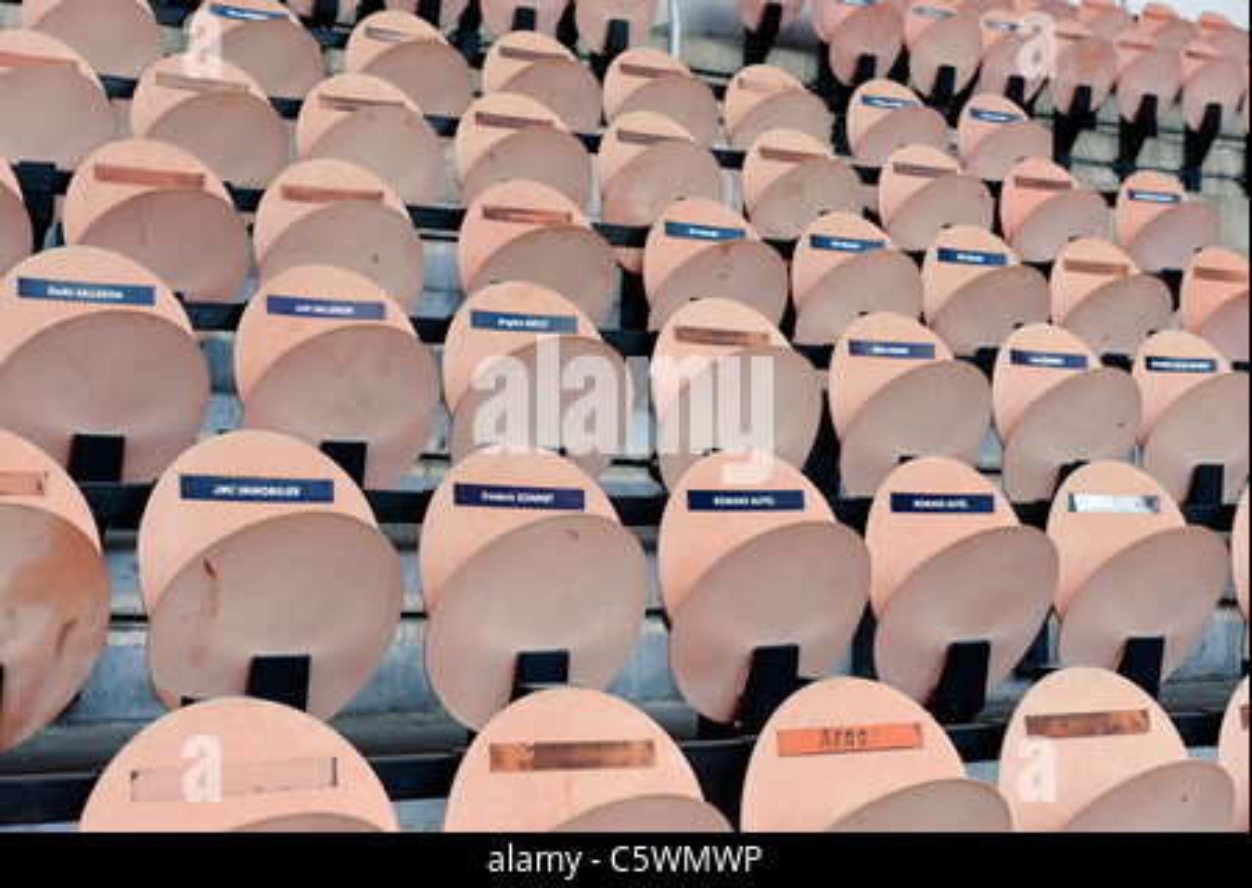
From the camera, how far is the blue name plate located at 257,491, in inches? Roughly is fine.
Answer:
143 in.
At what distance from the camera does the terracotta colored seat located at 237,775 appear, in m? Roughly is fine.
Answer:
2.92 m.
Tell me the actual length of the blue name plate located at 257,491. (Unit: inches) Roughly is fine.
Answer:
10 in.
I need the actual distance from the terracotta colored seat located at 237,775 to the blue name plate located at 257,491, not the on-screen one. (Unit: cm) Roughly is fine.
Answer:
81 cm.
